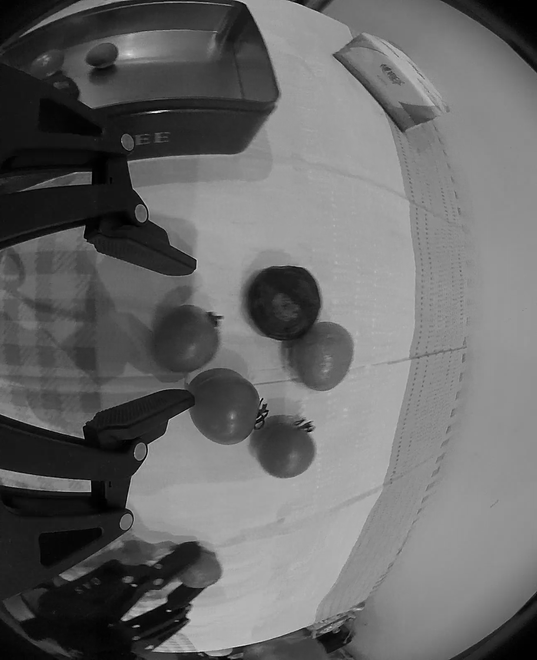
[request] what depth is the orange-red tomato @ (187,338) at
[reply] 4.2 inches
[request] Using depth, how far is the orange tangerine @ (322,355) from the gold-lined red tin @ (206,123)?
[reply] 5.4 inches
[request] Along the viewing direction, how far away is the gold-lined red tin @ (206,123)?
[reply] 3.7 inches
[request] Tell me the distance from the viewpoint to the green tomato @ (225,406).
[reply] 4.5 inches
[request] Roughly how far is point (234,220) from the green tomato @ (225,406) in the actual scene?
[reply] 4.0 inches
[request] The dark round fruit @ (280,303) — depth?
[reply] 5.0 inches
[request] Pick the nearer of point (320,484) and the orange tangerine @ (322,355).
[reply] the orange tangerine @ (322,355)
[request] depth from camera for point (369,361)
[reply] 7.2 inches
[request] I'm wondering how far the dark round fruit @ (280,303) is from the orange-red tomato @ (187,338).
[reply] 1.9 inches
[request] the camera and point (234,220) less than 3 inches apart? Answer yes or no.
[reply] no
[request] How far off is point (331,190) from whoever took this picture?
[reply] 6.3 inches
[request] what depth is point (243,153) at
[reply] 5.2 inches
